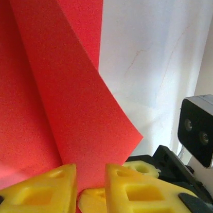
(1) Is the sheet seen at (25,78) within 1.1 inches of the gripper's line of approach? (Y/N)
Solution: N.
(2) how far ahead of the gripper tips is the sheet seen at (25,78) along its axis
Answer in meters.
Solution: 0.02 meters.
